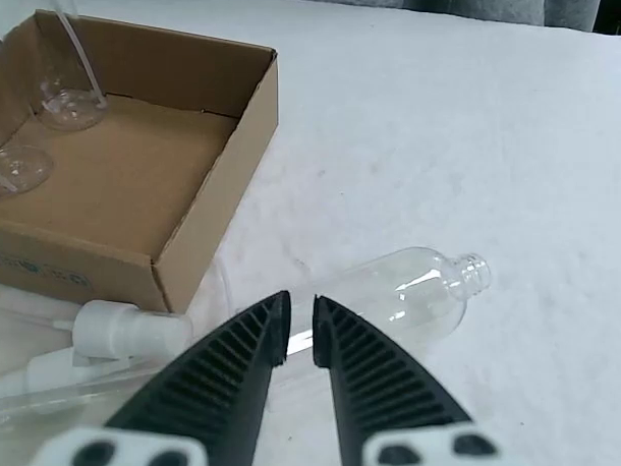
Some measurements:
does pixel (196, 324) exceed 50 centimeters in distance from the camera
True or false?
false

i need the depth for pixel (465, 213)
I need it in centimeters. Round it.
It's about 26 centimeters away.

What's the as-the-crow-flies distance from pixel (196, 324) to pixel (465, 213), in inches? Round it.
Roughly 6 inches.

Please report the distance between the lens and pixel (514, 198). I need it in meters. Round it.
Roughly 0.27 meters from the viewpoint.

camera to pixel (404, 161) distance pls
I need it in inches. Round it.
About 11 inches.

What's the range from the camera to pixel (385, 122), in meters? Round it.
0.31 meters or so.

